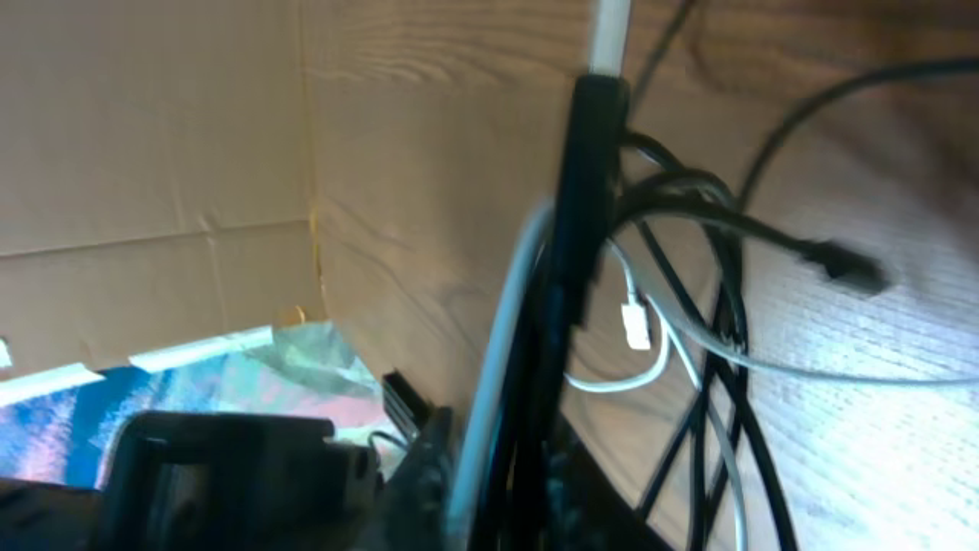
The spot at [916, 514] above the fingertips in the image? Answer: nope
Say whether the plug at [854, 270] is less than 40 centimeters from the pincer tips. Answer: yep
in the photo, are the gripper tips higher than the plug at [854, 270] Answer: nope
